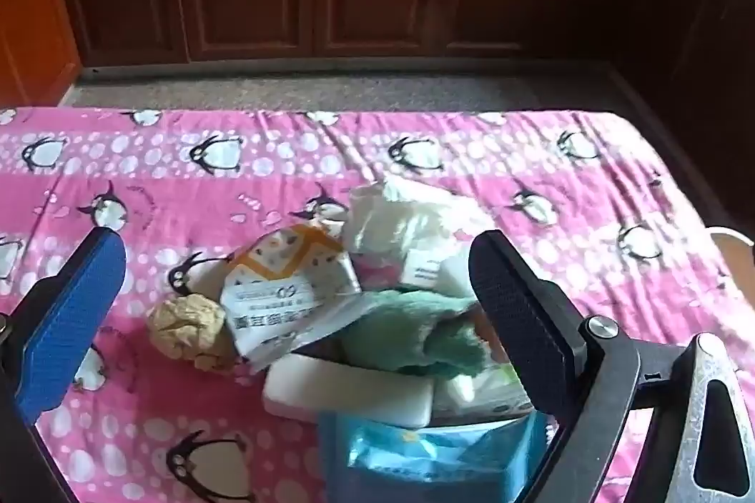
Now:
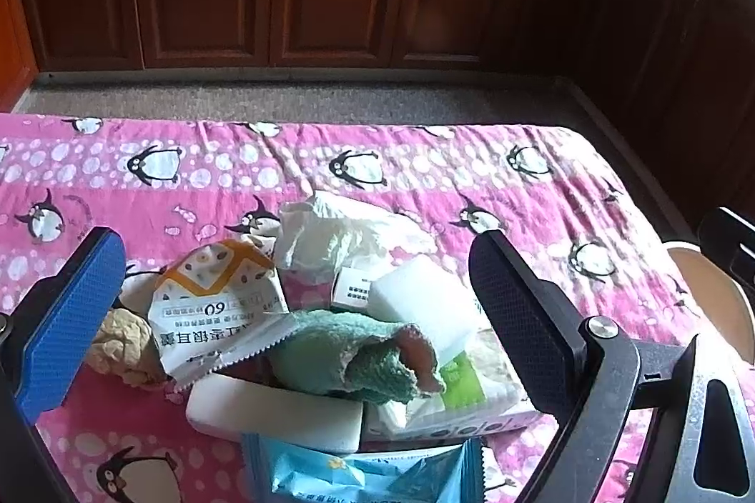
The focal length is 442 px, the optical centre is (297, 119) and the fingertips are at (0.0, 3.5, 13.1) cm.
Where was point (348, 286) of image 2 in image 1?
[415, 267]
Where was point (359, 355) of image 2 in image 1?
[436, 329]
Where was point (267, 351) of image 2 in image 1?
[342, 330]
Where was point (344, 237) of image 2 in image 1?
[411, 220]
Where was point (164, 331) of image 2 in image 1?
[238, 315]
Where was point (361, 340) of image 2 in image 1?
[438, 314]
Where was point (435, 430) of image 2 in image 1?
[497, 404]
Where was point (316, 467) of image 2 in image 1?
[390, 441]
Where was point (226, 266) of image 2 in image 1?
[296, 250]
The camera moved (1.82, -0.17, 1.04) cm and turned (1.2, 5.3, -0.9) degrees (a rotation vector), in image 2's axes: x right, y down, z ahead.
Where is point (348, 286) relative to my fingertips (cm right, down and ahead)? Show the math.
In image 1: (415, 267)
Lens distortion: too large to triangulate
Depth by eye ≈ 25.7 cm
Right of the camera ≈ 3.1 cm
Down from the camera ≈ 10.3 cm
From the fingertips = (right, down, depth) - fingertips = (3.1, 10.3, 25.7) - (0.0, 3.5, 13.1) = (3.1, 6.8, 12.6) cm
Would closing now pinch that exact spot? no
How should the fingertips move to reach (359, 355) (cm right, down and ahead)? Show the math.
In image 1: (436, 329)
Lens distortion: too large to triangulate
Depth by eye ≈ 17.3 cm
Right of the camera ≈ 2.7 cm
Down from the camera ≈ 10.4 cm
From the fingertips = (right, down, depth) - fingertips = (2.7, 10.4, 17.3) - (0.0, 3.5, 13.1) = (2.7, 6.9, 4.2) cm
Would closing now pinch that exact spot? no
